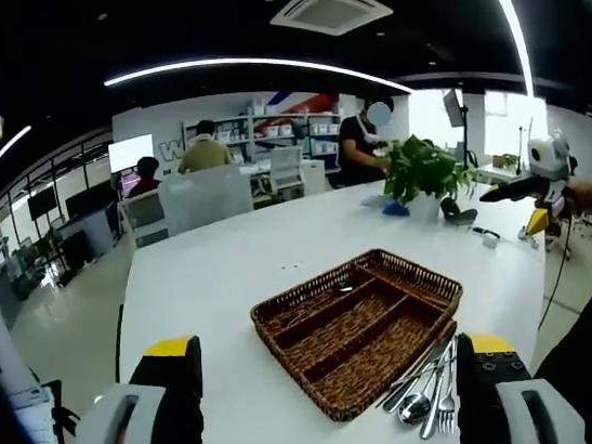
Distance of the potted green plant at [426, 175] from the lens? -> About 68.1 cm from the camera.
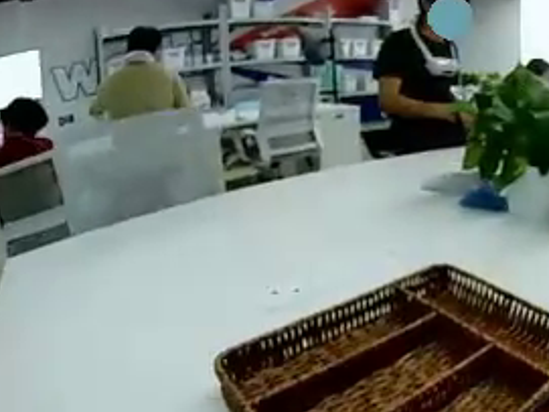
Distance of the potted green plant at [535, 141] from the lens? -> About 69.9 cm from the camera.
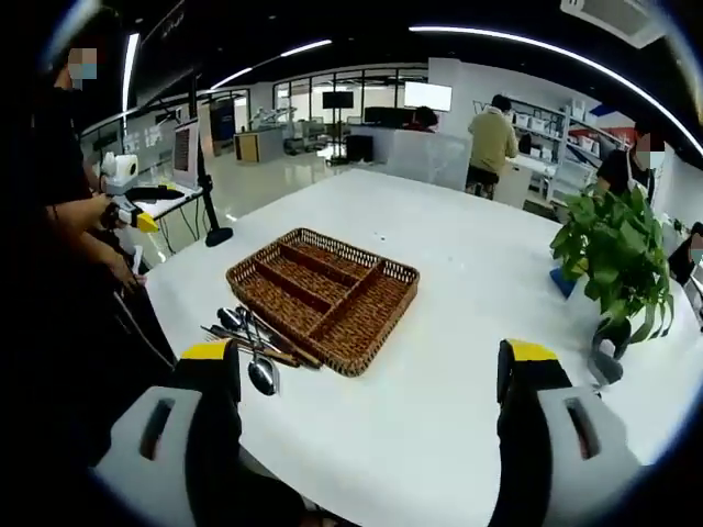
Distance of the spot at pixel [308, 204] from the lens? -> About 87.0 cm from the camera.
